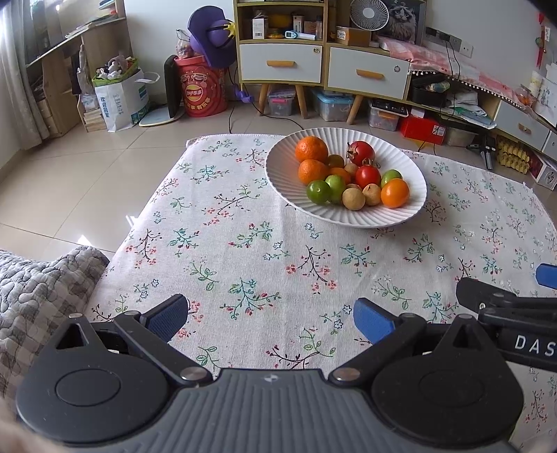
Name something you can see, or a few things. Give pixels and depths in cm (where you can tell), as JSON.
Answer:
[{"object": "floral-clothed table", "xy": [264, 257], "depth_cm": 27.0}, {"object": "white ribbed bowl", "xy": [410, 205], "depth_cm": 26.3}, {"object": "red barrel", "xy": [203, 91], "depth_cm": 110.7}, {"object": "orange tomato", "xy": [394, 192], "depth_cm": 25.9}, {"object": "grey quilted cushion", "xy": [38, 279]}]

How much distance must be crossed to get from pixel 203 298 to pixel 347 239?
0.547ft

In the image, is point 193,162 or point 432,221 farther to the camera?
point 193,162

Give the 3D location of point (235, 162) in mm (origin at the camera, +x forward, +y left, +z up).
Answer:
(381, 54, 115)

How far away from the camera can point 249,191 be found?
0.338 metres

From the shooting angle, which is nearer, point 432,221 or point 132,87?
point 432,221

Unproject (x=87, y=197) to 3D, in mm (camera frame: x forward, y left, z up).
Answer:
(864, 753, 170)

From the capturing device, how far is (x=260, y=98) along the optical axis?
110.8cm

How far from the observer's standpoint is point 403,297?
23.2 cm

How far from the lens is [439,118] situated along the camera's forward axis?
0.944 metres

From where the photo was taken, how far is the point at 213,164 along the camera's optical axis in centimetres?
38.1

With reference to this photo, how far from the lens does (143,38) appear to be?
1055mm

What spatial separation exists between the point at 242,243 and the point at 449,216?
286 millimetres

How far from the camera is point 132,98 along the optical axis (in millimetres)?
1126

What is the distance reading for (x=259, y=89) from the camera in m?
1.098

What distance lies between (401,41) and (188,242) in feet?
4.139

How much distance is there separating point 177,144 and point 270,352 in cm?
107.0

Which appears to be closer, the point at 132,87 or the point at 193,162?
the point at 193,162
